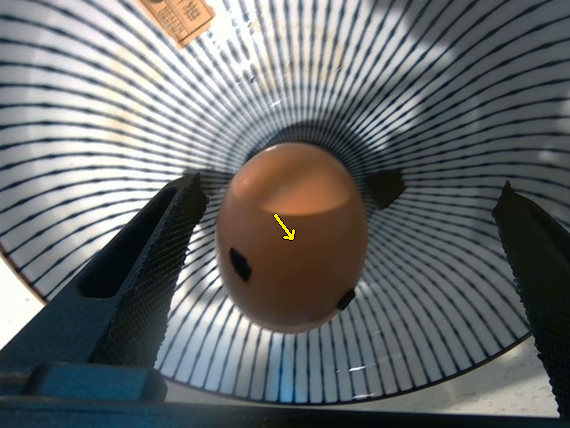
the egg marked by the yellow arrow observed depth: 9.6 cm.
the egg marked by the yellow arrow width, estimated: 4.1 cm.
